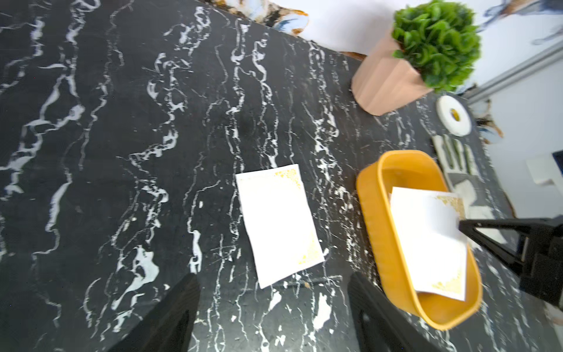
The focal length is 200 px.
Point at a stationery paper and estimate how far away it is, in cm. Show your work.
Location: (274, 207)
Edges: (246, 232), (311, 216)
Span in pixels = √((311 − 246)² + (232 − 216)²) = 67 px
Real span ≈ 10.0 cm
Distance from the camera = focal length × real span ÷ span in pixels = 200 × 10.0 ÷ 67 = 29.9 cm
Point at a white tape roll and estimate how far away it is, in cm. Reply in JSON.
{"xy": [452, 113], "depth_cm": 56.6}
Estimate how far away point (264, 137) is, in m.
0.32
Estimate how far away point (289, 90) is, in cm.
36.7
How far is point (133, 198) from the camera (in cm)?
23.1
